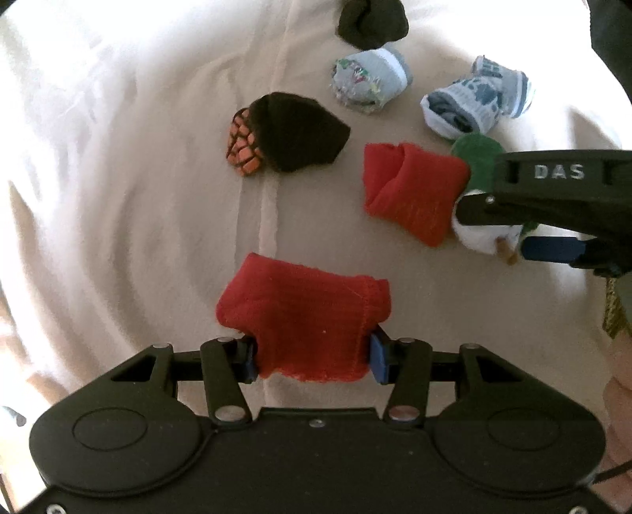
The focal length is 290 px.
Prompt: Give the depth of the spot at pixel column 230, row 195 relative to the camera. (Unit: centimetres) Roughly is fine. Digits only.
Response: 21

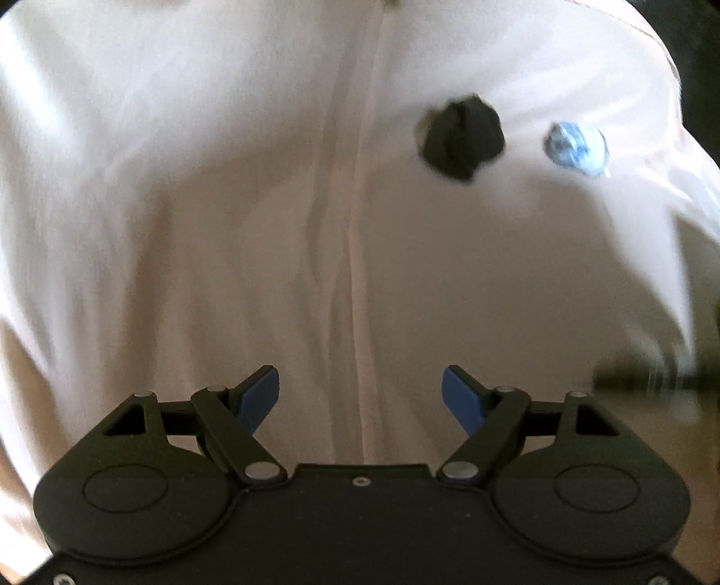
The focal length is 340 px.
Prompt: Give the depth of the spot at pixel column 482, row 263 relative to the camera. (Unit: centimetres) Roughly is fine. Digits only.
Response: 24

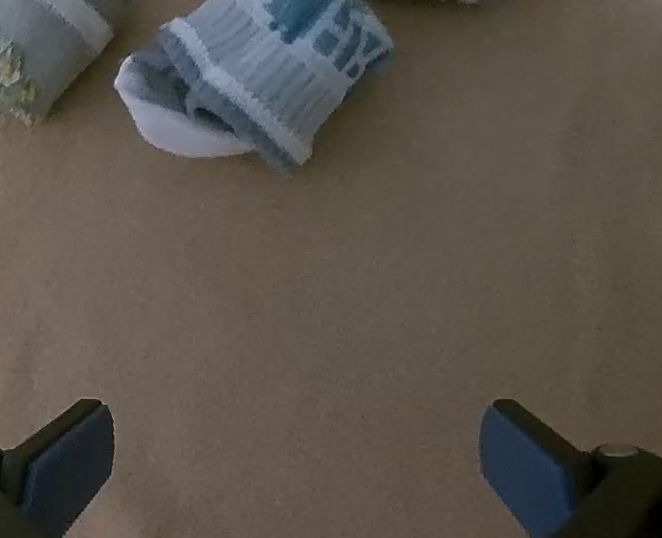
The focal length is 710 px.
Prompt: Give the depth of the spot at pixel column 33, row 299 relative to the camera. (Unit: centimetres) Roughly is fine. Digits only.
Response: 22

